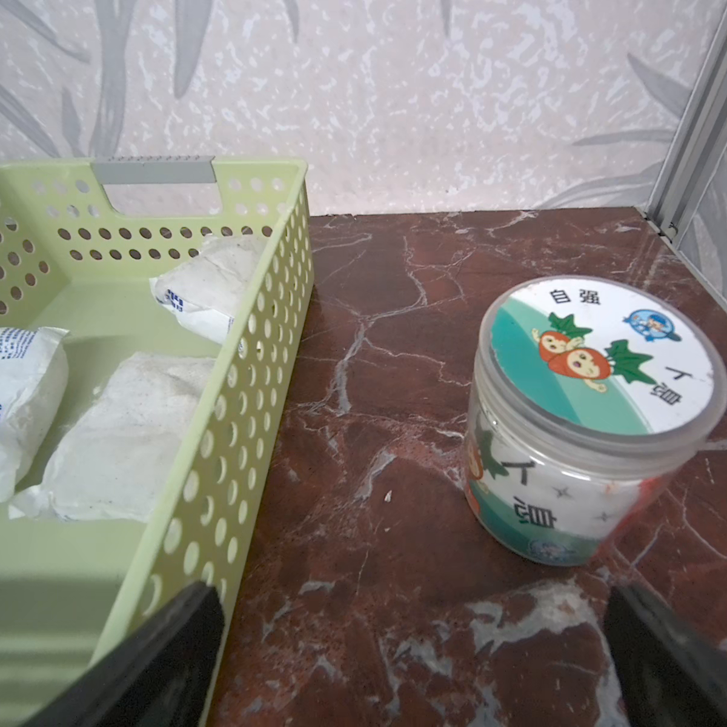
- Which way should the gripper drift, right or left, to bump into the jar?
1) left
2) right
- 2) right
- Suppose a half-photo thumbnail must exclude the jar. Which half, left or right, should it show?
1) left
2) right
- 1) left
